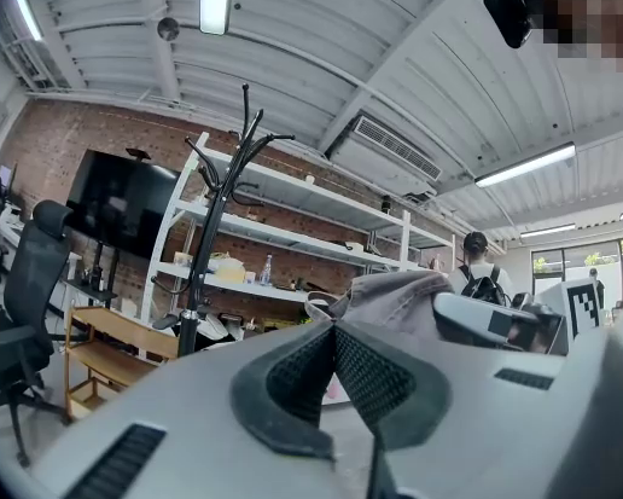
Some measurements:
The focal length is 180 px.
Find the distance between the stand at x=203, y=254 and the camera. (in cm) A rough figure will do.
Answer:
52 centimetres
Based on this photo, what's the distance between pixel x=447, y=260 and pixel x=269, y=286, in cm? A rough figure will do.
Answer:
313 centimetres
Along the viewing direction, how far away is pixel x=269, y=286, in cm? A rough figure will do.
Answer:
133 centimetres
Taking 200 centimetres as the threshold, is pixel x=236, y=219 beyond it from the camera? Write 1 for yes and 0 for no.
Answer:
0
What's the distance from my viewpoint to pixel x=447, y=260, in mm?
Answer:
2805 millimetres
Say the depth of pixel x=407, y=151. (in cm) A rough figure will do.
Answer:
170 centimetres
